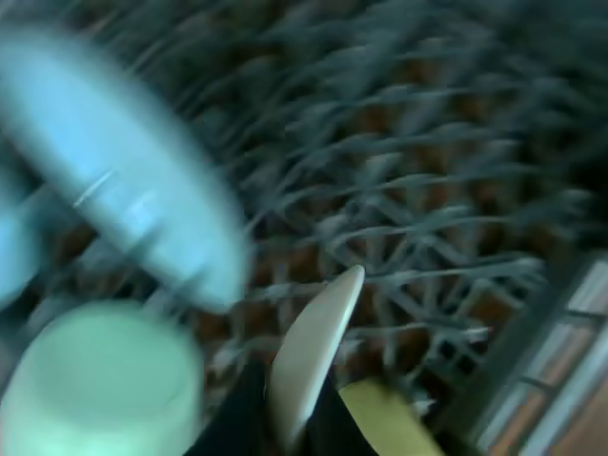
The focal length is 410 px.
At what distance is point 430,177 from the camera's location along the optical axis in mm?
347

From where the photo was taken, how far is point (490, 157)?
350 millimetres

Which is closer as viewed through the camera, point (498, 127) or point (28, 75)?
point (28, 75)

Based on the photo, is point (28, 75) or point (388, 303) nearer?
point (28, 75)

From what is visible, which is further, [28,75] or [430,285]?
[430,285]

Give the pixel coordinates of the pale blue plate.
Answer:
[119, 176]

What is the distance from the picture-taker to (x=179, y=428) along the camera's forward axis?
8.70 inches

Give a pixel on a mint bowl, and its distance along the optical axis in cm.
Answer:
[100, 385], 21.2 cm

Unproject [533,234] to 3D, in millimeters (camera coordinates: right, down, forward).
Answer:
(184, 6, 339)

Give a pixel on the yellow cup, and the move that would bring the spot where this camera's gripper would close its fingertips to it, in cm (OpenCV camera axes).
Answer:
[386,418], offset (6.1, 9.3, 18.3)

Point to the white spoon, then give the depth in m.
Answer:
(317, 336), 0.076 m

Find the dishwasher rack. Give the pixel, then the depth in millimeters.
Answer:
(437,190), 345 millimeters

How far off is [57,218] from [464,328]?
34.0 cm

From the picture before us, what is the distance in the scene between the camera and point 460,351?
32.3cm

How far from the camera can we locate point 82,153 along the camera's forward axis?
0.904 ft

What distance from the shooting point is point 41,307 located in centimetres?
31.8

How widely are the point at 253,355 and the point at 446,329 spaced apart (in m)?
0.152

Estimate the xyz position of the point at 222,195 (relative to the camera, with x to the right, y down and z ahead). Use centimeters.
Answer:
(-6.8, -2.7, 33.8)

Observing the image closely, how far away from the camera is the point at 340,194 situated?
1.122 ft

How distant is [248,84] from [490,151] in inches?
8.36

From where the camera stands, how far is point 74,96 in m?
0.230

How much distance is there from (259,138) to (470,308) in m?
0.219
